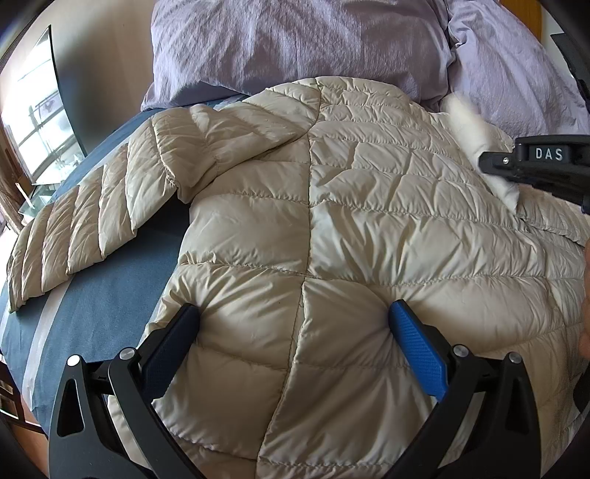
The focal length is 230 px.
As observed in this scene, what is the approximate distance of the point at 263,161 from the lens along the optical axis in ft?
0.503

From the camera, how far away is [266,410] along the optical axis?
0.222 ft

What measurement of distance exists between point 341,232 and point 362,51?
306 millimetres

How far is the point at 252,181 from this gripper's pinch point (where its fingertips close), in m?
0.076

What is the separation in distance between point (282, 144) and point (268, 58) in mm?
218

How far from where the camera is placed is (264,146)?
0.160 m

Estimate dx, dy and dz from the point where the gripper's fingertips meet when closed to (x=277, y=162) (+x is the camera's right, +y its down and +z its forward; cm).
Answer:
(-1.2, -8.9, 2.2)

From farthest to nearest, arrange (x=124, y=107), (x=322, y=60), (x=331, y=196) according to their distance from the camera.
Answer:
(x=124, y=107) → (x=322, y=60) → (x=331, y=196)

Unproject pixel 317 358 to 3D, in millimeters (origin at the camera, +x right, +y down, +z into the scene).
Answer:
(9, 46, 79)

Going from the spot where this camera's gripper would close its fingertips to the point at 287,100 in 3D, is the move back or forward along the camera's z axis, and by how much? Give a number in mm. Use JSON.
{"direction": "forward", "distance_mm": 95}

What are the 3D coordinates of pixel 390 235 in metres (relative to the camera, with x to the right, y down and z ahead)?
(0.050, -0.002, 0.111)

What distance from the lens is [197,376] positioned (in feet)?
0.238

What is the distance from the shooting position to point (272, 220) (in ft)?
0.385

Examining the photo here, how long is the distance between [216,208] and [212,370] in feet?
0.278

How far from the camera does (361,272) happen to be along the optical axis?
0.329 ft

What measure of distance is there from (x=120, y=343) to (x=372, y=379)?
13.6 cm

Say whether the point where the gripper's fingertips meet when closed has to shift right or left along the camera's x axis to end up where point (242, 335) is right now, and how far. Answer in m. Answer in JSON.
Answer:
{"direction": "left", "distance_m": 0.020}

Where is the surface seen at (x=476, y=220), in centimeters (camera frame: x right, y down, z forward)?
(12.1, -1.3, 11.5)

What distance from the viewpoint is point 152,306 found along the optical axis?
0.367 ft

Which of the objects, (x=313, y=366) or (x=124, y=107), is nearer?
(x=313, y=366)

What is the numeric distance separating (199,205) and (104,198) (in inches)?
4.22

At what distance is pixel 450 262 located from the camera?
0.098 meters

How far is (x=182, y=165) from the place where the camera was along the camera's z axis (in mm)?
130

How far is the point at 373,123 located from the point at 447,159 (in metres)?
0.080

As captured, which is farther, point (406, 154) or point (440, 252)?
point (406, 154)

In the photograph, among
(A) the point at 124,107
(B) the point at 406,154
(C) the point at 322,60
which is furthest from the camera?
(A) the point at 124,107

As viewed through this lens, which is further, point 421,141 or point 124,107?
point 124,107
